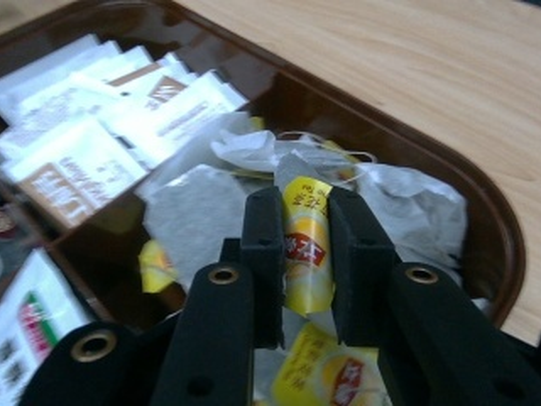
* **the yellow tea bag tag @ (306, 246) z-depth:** 9.3 centimetres.
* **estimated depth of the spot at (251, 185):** 14.6 centimetres.
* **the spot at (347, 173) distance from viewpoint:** 15.4 centimetres.
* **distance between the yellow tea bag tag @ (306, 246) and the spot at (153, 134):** 12.7 centimetres.
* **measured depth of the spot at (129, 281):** 16.4 centimetres.
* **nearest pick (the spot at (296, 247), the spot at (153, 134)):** The spot at (296, 247).
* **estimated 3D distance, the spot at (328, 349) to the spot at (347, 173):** 7.3 centimetres.
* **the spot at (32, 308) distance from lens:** 11.5 centimetres.
